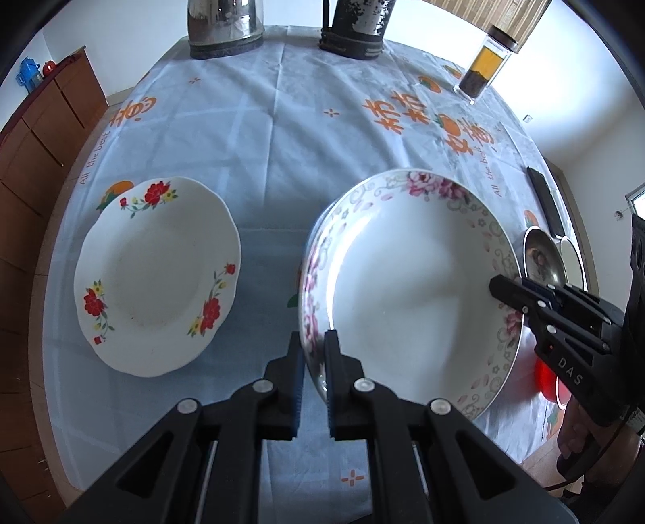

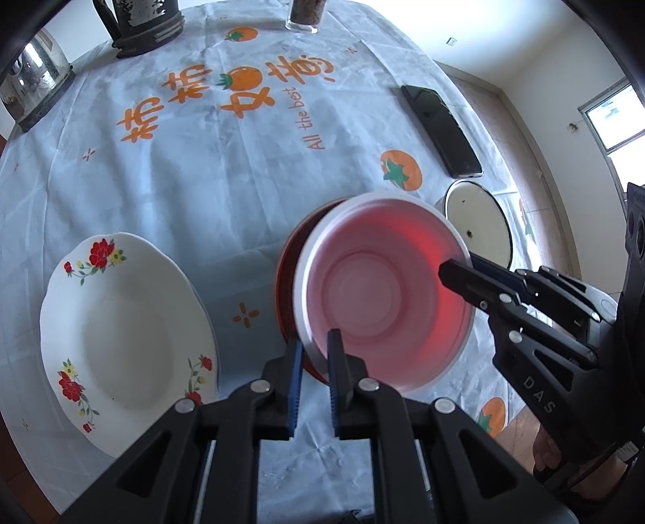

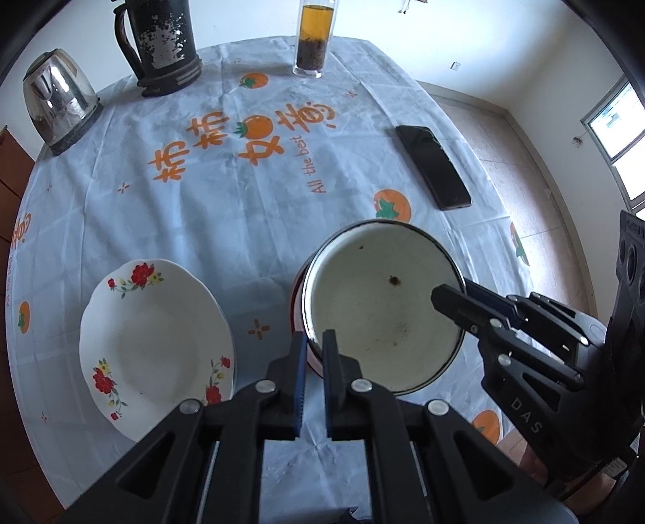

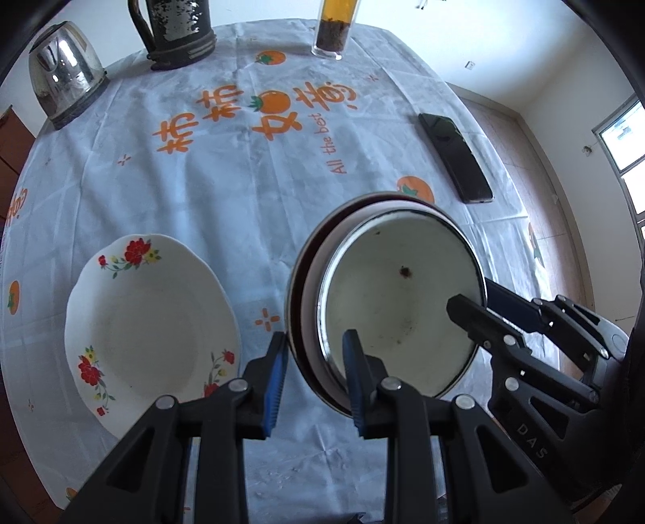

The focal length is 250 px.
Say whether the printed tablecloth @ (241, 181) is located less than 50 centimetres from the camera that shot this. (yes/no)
yes

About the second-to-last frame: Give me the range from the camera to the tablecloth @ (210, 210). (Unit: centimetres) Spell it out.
twenty-six centimetres

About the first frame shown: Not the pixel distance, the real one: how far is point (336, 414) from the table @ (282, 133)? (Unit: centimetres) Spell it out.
twenty-nine centimetres

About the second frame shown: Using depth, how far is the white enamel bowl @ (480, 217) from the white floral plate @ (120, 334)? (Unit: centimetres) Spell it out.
thirty-seven centimetres

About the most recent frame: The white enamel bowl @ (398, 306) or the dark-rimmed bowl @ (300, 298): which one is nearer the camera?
the dark-rimmed bowl

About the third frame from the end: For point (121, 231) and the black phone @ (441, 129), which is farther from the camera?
the black phone @ (441, 129)

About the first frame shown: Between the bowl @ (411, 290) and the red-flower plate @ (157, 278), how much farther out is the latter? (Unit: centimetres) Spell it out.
four centimetres

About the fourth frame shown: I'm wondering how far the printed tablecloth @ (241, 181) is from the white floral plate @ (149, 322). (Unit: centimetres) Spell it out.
sixteen centimetres

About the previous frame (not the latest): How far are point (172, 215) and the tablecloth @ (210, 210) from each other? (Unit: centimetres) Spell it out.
five centimetres

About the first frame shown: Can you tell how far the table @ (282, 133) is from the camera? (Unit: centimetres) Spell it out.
twenty-six centimetres

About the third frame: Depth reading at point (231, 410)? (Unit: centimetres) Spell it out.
seven centimetres

